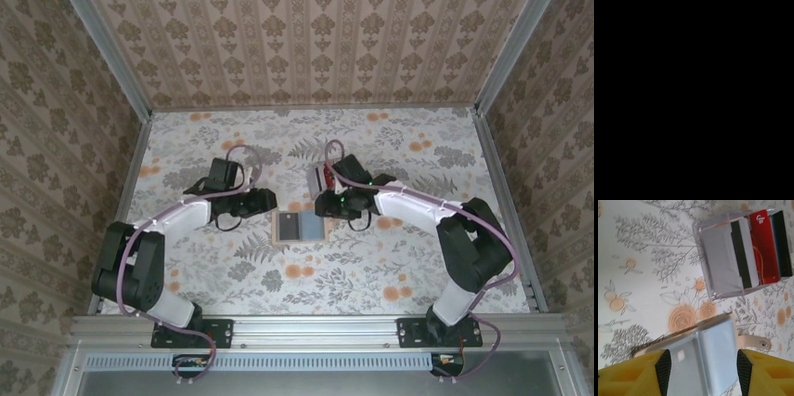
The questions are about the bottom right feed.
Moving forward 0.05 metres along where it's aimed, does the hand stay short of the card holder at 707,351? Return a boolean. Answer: true
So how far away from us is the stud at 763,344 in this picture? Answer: 0.231 metres
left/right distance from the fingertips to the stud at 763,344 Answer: 0.089 metres right
